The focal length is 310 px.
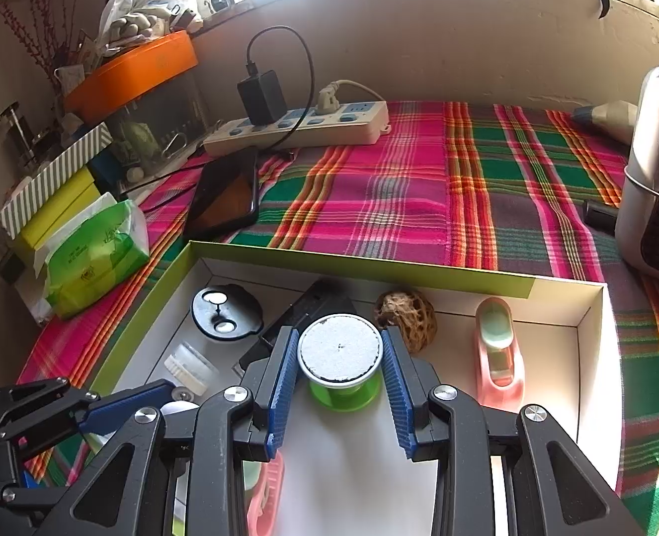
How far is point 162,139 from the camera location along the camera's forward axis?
0.44 metres

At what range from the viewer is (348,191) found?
24.5 cm

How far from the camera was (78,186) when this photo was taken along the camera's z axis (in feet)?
1.05

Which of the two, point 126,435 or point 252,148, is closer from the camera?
point 126,435

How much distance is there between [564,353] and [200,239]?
275 mm

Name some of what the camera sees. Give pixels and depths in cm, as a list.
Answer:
- woven ball (406, 318): 12.5 cm
- box (364, 268): 14.7 cm

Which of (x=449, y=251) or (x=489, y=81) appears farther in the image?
(x=489, y=81)

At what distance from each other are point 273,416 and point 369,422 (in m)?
0.07

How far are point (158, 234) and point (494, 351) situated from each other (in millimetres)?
312

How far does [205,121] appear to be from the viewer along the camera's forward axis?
507 millimetres

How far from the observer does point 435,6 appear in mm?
280

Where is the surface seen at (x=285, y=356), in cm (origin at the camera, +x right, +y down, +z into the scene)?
(-1.5, 3.0, 10.1)

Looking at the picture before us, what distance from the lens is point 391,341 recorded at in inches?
4.24

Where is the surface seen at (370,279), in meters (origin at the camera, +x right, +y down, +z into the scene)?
(0.020, 0.006, 0.150)

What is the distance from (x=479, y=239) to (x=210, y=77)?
1.776 feet

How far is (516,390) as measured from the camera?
0.10 meters

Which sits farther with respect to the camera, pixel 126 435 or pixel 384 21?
pixel 384 21

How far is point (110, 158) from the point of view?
43.6 cm
